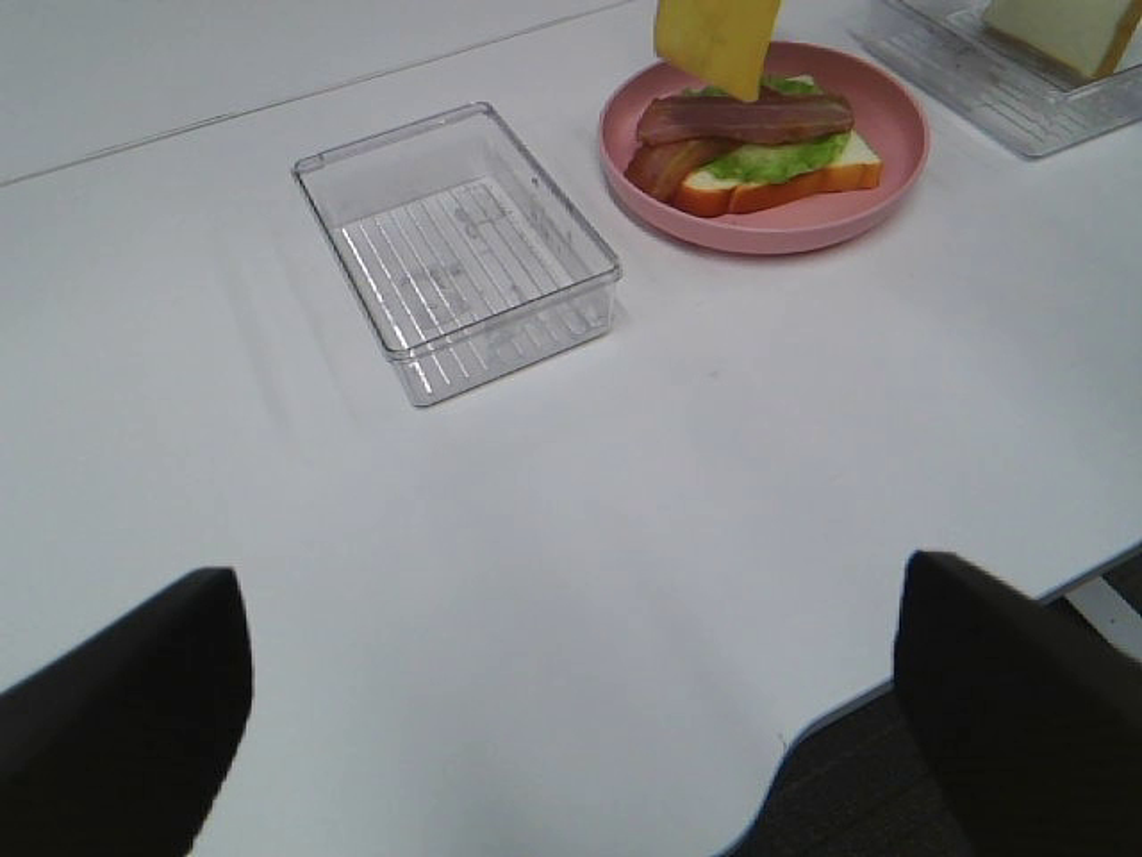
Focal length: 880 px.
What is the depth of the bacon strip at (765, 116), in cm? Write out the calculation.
Actual size ≈ 13.2 cm
Edges: (641, 116), (852, 116)
Size in pixels = 852 - 641 = 211 px
Distance from the camera = focal length · actual size / size in pixels = 880 · 13.2 / 211 = 55.1 cm
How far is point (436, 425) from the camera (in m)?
0.46
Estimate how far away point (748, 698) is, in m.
0.36
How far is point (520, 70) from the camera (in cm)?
68.8
